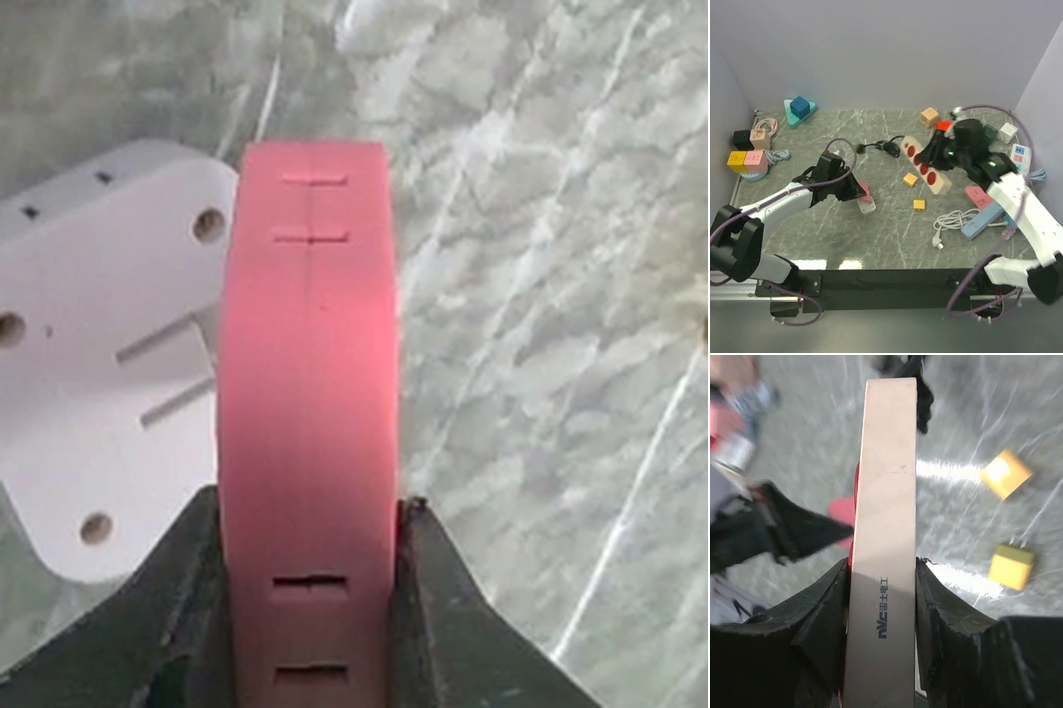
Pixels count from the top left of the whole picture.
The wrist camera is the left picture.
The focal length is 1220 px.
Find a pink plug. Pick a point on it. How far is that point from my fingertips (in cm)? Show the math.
Where the fingertips would meet: at (329, 525), depth ≈ 14.9 cm
Pink plug: at (315, 423), depth ≈ 11.5 cm
Ahead = object depth − fingertip depth = 11.5 − 14.9 = -3.4 cm
Right of the fingertips ≈ 0.0 cm
Down from the fingertips ≈ -1.4 cm
Distance = √(ahead² + right² + down²) = √((-3.4)² + 0.0² + (-1.4)²) = 3.7 cm
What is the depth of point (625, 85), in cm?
26.4
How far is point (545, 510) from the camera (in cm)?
30.2
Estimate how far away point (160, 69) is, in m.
0.197
